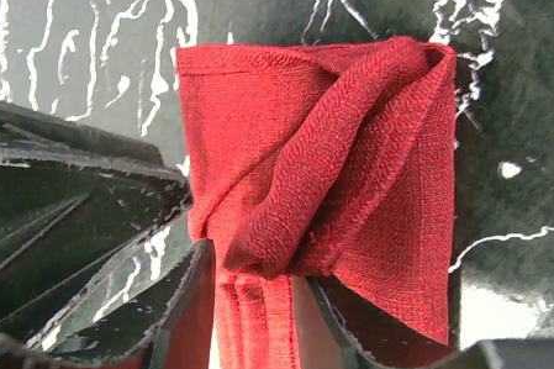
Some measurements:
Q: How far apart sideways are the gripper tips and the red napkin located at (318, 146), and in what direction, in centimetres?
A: Right 1.8 cm.
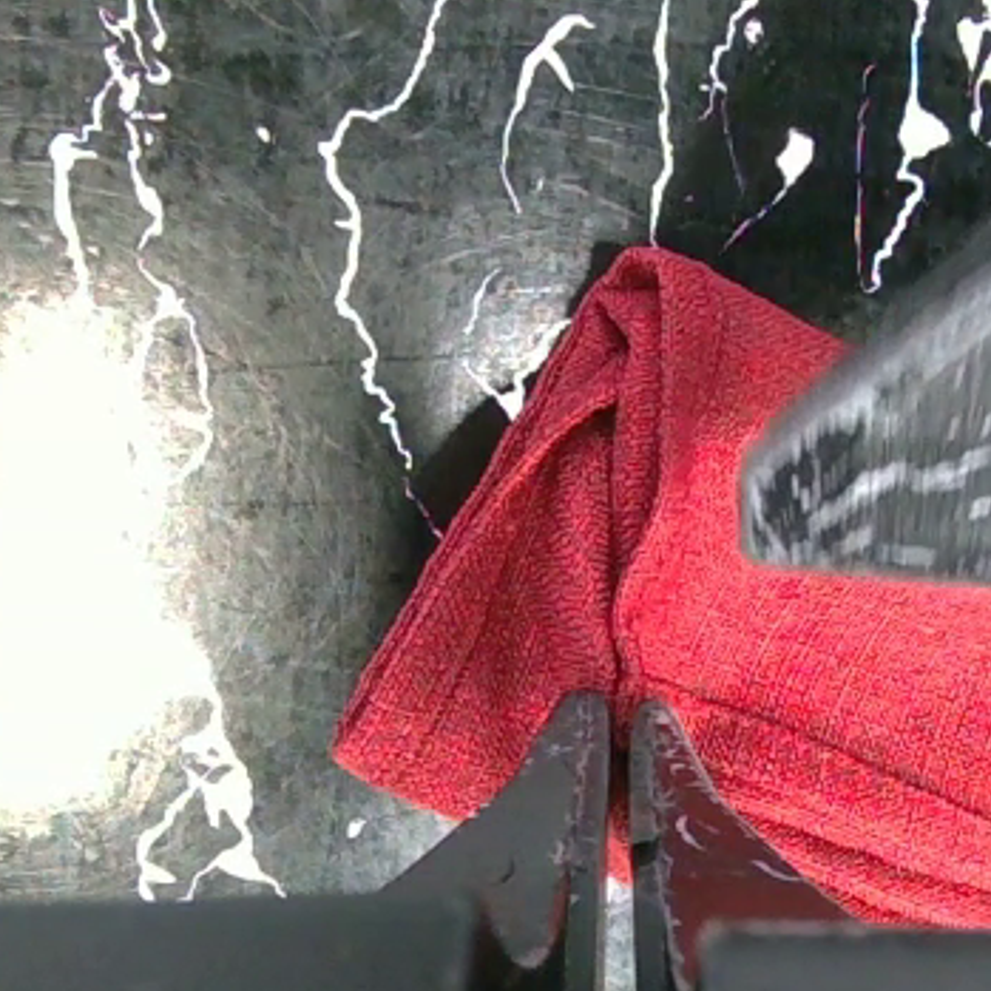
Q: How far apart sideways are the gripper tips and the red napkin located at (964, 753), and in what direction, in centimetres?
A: Right 5.3 cm.
